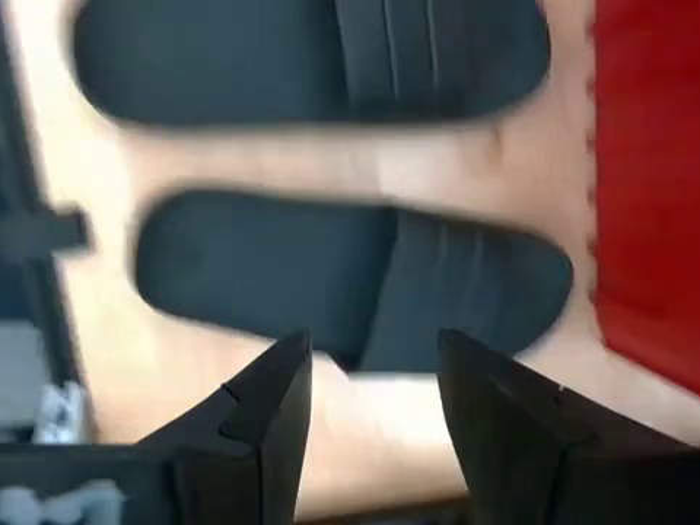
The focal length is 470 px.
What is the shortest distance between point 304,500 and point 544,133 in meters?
0.27

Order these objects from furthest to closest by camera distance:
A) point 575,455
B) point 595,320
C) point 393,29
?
point 595,320 → point 393,29 → point 575,455

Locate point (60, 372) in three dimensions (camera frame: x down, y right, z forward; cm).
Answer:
(6.4, -16.9, 26.5)

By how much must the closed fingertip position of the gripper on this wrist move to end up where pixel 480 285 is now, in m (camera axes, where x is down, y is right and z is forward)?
(-0.006, 0.068, 0.162)

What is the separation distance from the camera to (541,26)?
27.0cm

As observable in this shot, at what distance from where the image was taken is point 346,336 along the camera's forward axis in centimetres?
27.9

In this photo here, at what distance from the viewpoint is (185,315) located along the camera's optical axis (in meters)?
0.27

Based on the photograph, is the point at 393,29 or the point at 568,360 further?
the point at 568,360

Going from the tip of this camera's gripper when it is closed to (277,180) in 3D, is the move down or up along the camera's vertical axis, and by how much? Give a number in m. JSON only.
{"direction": "up", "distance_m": 0.066}

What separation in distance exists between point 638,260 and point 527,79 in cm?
11.7

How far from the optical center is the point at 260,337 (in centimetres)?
27.8

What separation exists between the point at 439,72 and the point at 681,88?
0.363ft

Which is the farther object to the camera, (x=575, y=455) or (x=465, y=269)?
(x=465, y=269)

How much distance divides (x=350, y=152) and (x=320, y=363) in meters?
0.13

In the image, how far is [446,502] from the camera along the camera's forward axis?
314 millimetres

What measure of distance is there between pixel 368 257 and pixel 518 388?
7.92 inches

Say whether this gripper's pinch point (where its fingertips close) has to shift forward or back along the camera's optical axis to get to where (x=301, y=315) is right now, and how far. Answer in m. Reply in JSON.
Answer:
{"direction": "forward", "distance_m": 0.165}

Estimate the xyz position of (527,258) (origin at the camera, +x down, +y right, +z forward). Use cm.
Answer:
(-0.2, 10.1, 27.4)

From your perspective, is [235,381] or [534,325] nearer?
[235,381]

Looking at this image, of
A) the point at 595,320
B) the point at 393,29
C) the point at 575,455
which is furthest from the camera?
the point at 595,320

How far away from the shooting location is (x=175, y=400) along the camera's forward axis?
280 mm

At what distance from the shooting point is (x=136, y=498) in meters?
0.03

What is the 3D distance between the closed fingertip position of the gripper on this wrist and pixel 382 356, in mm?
170

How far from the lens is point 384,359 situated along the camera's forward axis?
27.6cm

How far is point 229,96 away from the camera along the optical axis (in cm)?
24.1

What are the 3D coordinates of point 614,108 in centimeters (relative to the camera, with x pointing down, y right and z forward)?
(-8.3, 14.2, 25.9)
